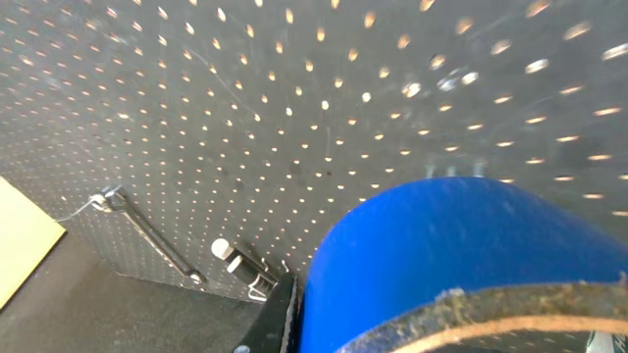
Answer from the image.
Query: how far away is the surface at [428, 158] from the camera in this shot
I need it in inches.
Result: approx. 7.8 inches
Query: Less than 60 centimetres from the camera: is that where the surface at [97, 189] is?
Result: yes
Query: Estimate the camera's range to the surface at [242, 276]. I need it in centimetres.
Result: approx. 33.8 centimetres
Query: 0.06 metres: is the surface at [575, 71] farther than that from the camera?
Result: yes
